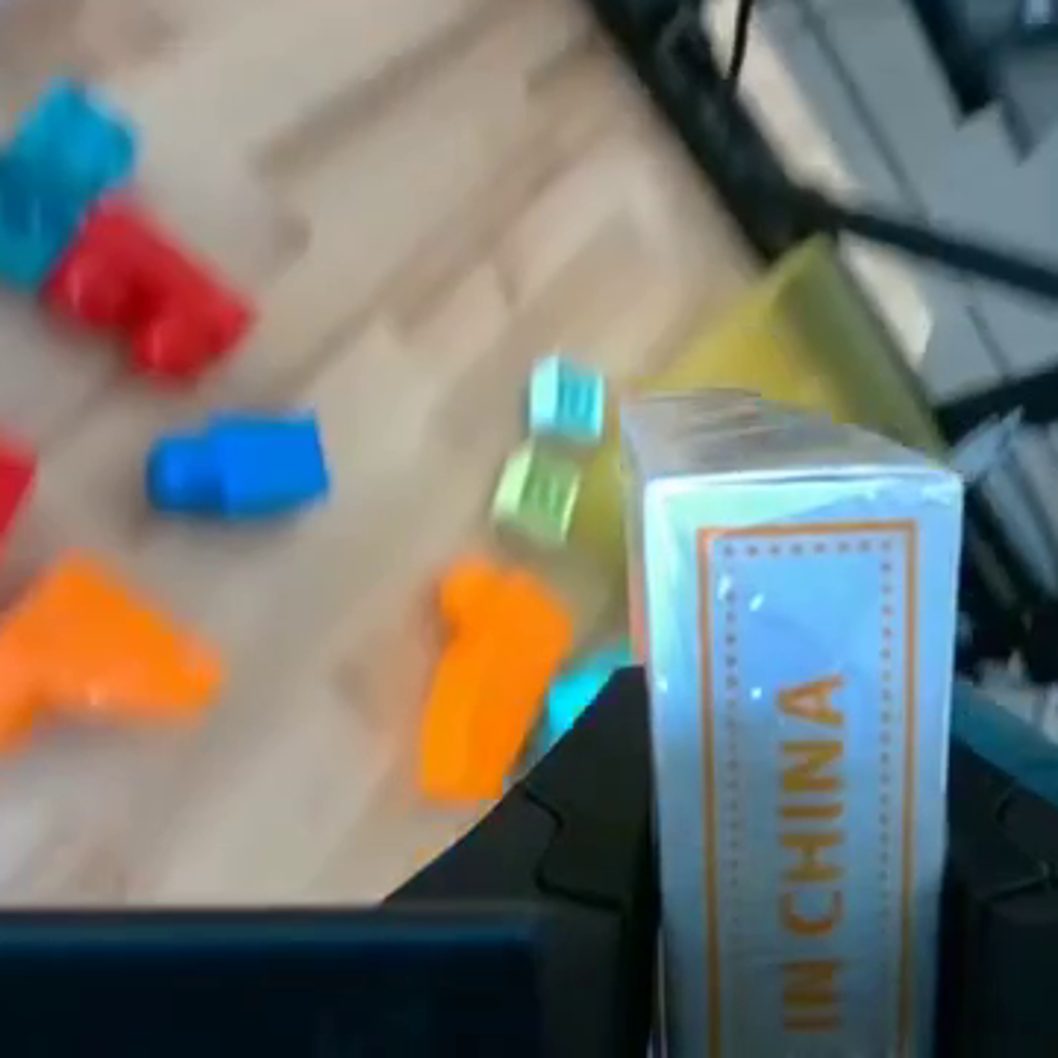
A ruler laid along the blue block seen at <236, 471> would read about 6.0cm.
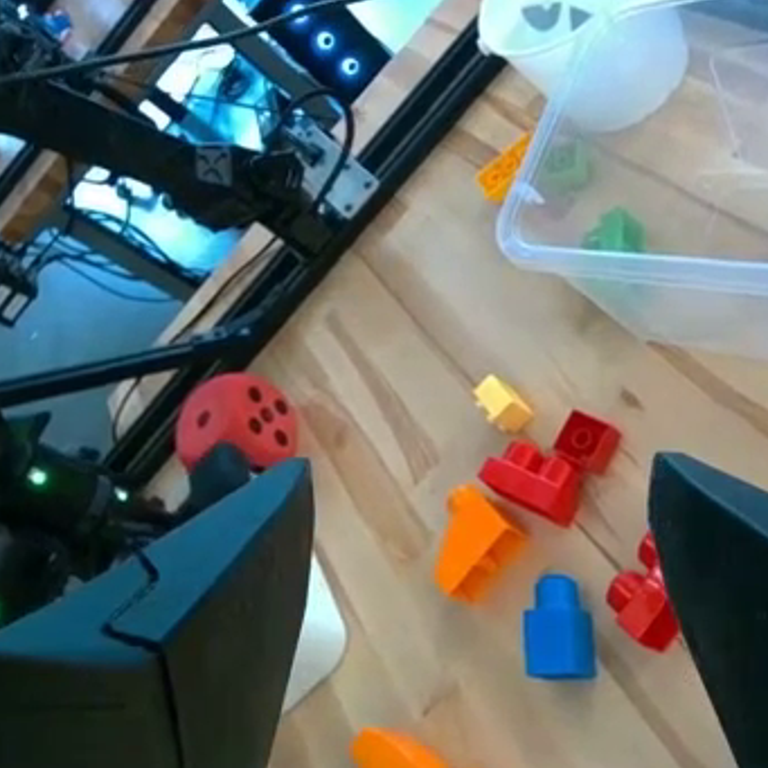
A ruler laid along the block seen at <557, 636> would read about 5.9cm.
